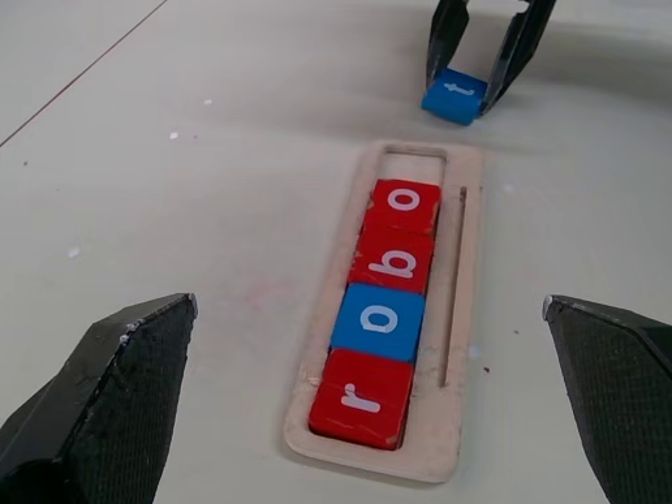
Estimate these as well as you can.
Give the 3D distance separating the point at (x=418, y=414) and the point at (x=485, y=258). I need it in cm.

7.8

Quick check: how far is the point at (x=555, y=130) from the point at (x=366, y=420) in cm?

18.8

What distance separates the point at (x=555, y=130) from the camera in cm?

27.0

Depth ordering question: the point at (x=366, y=420) in front of the point at (x=485, y=258) relative to the camera? True or false?

True.

Is the camera closer to the point at (x=154, y=423) than to the point at (x=418, y=414)? True or false?

True.

farther from camera: the point at (x=149, y=270) than the point at (x=180, y=326)? True or false?

True.

